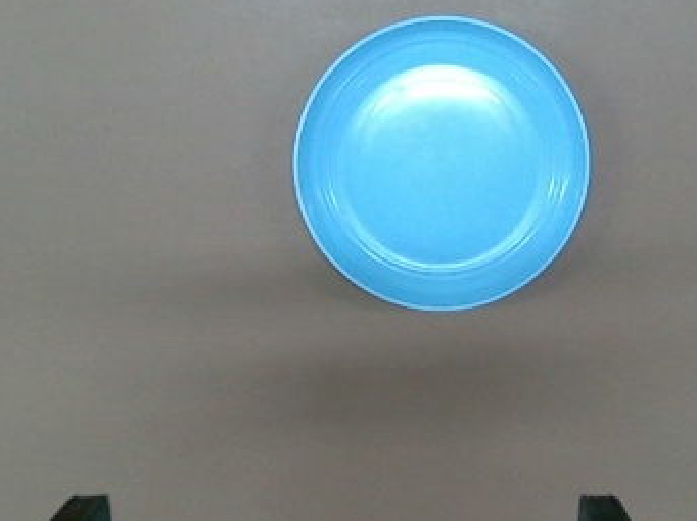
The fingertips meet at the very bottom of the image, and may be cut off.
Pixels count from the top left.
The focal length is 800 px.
<question>Would you need to slide right to line up with the blue plate at x=442, y=164?</question>
<answer>Yep.</answer>
<question>How should the TCP move vertically in its camera image, up or down, to point straight at the blue plate at x=442, y=164?</question>
<answer>Up.</answer>
<question>Find the depth of the blue plate at x=442, y=164. [inches]</question>
<answer>21.6 inches.</answer>
